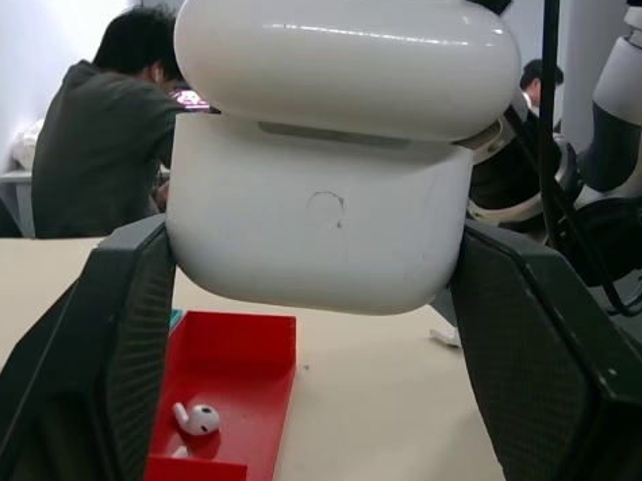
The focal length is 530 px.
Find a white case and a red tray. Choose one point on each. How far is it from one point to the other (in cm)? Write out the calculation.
White case: pixel (342, 147), depth ≈ 8.7 cm
Red tray: pixel (231, 407), depth ≈ 32.0 cm
Gap in the image plane ≈ 13.9 cm
Depth gap = 32.0 - 8.7 = 23.3 cm
Distance = √(gap in the image plane² + depth gap²) = √(13.9² + 23.3²) = 27.1 cm
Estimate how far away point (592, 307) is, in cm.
6.6
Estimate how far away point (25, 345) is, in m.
0.07
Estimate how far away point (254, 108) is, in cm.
8.0
